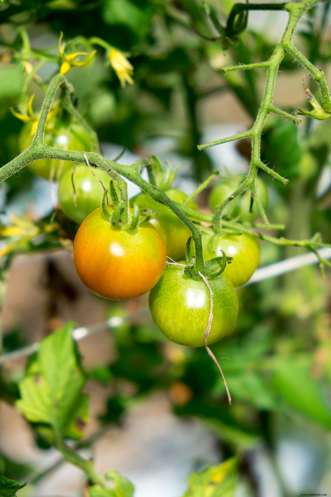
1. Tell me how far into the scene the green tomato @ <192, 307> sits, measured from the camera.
About 0.302 m
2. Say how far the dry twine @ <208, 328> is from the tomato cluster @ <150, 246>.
About 0.049 m
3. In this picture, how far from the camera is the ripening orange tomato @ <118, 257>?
About 0.289 m
